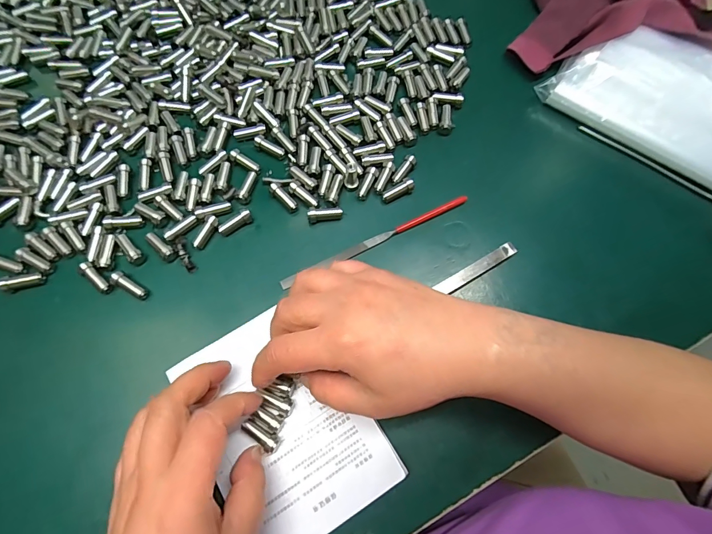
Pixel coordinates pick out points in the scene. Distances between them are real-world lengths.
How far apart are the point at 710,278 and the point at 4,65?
2.205 feet

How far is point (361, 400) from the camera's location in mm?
213

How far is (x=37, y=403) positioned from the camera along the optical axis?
0.254 m

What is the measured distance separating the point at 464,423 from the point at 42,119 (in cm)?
41.6

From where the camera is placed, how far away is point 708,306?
37.9 cm

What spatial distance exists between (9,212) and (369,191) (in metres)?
0.279

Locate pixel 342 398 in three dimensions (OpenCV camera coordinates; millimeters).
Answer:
(-8, 75, 220)

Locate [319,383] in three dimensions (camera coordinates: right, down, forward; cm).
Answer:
(-2.2, 6.9, 22.8)

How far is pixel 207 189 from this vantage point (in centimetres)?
30.3

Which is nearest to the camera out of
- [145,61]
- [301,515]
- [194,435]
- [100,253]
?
[194,435]

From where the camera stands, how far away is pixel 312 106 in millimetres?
332

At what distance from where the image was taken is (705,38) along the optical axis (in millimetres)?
341

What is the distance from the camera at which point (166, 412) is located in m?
0.201

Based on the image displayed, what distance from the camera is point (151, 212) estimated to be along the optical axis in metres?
0.296

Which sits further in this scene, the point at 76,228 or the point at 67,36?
the point at 67,36

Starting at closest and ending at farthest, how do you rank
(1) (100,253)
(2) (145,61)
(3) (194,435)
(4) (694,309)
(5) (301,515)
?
(3) (194,435)
(5) (301,515)
(1) (100,253)
(2) (145,61)
(4) (694,309)

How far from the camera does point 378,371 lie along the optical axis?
7.74 inches

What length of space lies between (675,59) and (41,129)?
20.85 inches

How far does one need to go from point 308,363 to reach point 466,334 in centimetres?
8.5

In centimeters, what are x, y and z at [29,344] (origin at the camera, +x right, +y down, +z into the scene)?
(-22.4, 5.3, 26.4)

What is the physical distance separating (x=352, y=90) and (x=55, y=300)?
0.288m

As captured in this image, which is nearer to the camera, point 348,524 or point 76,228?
point 348,524

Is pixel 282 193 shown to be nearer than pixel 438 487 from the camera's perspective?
No
